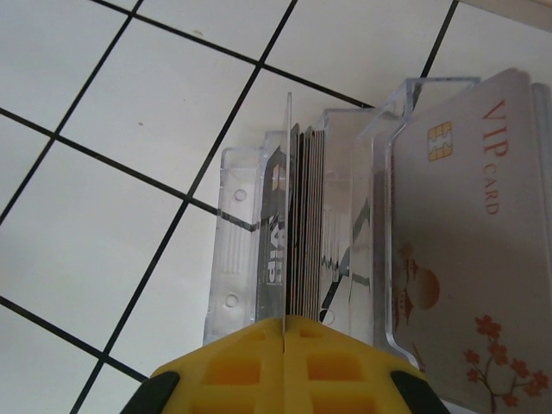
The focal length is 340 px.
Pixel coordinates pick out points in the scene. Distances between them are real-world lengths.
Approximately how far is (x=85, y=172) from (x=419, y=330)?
206mm

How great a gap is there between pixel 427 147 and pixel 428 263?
0.119ft

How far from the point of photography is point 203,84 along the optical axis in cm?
22.3

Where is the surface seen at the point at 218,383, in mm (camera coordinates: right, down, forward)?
(-12, 35, 69)

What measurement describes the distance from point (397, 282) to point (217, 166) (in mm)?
134

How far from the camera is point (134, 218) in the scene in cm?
20.5

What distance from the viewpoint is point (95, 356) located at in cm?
18.9

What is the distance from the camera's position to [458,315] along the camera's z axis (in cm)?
9.1

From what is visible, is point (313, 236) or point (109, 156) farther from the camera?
point (109, 156)

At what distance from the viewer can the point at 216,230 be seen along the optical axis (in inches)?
7.93

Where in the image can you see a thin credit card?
(285,207)

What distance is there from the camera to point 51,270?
0.200m

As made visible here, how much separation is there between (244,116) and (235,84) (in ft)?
0.077

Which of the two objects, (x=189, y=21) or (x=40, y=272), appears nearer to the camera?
(x=40, y=272)

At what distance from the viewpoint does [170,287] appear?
0.641 feet

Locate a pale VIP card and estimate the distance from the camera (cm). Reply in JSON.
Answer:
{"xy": [470, 259], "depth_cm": 9.0}

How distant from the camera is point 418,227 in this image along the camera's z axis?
10.7 cm

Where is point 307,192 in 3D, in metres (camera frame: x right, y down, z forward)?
(0.011, -0.006, 0.113)
